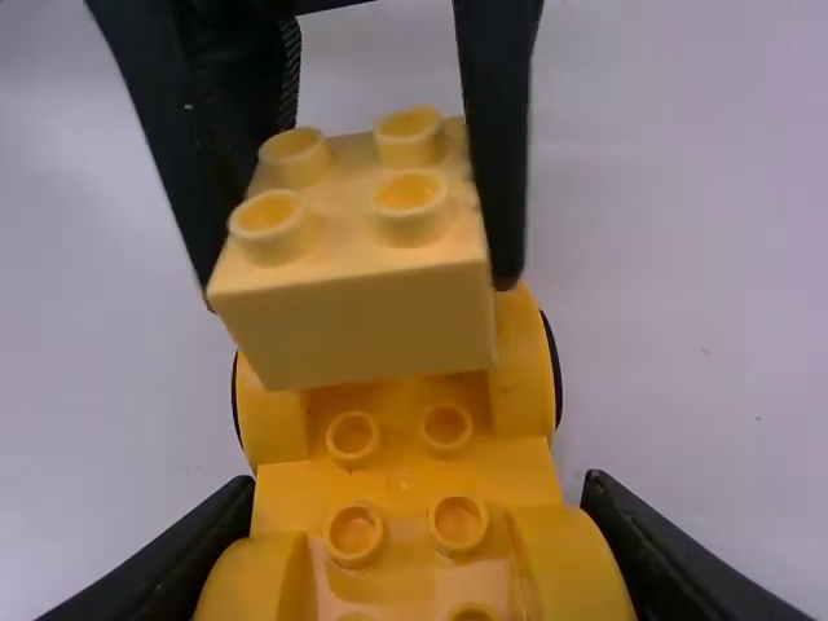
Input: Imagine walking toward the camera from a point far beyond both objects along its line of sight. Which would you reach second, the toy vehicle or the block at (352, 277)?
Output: the block
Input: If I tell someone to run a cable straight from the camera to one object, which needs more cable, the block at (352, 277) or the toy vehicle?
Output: the toy vehicle
